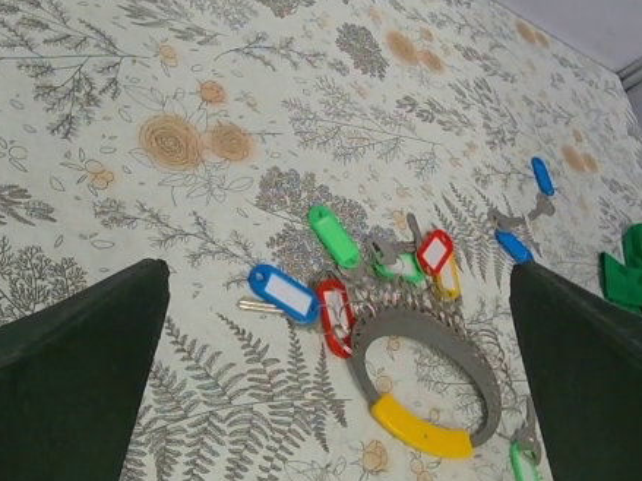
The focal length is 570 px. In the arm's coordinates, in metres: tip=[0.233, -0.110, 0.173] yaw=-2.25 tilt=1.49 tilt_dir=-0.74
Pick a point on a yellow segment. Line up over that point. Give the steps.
Yellow segment: at (423, 424)
Spot straight below the gripper: (135, 406)
Error right in the image ≈ 0.176 m
Error up in the image ≈ 0.015 m (measured parallel to the ground, though from here the point appears below the landing spot)
Image right, in the arm's axes = (cos(yaw), sin(yaw)) = (cos(-2.25), sin(-2.25)) = (-0.628, -0.778)
Image up, in the arm's axes = (-sin(yaw), cos(yaw)) = (0.778, -0.628)
Move = error right · image right + error up · image up = 0.176 · (-0.628, -0.778) + 0.015 · (0.778, -0.628) = (-0.099, -0.146) m
New position = tip + move = (0.233, -0.110) + (-0.099, -0.146) = (0.134, -0.256) m
Length of the move = √((-0.099)² + (-0.146)²) = 0.176 m
Lined up to begin with (within 0.02 m)? 0.176 ≥ 0.02, so no
